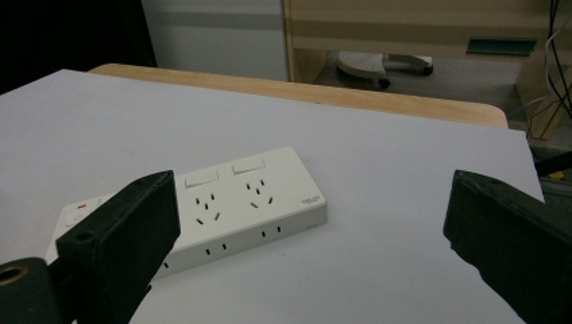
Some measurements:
[request] Which is the far one, the power strip at (223, 208) or the spot at (262, 311)?
[reply] power strip at (223, 208)
[request] How far off is the spot at (304, 73) from whoever took this picture (mm)?
[reply] 1695
[request] Which has the larger distance to the camera, the spot at (282, 18) or the spot at (486, 126)?
[reply] spot at (282, 18)
